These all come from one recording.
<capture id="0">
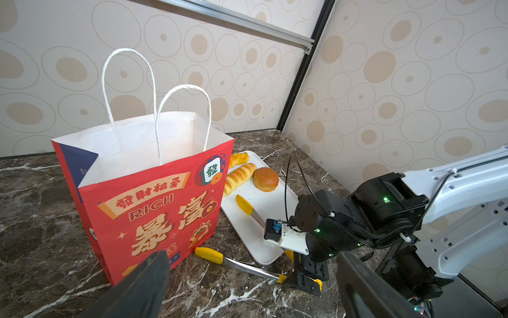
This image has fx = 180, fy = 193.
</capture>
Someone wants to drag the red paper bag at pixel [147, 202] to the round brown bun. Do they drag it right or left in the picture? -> right
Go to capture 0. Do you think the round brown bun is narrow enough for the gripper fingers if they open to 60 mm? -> no
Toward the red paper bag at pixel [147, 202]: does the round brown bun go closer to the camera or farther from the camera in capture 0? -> closer
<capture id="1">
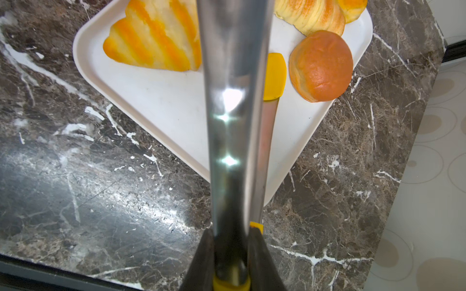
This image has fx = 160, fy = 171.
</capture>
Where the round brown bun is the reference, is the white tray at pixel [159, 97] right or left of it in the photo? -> left
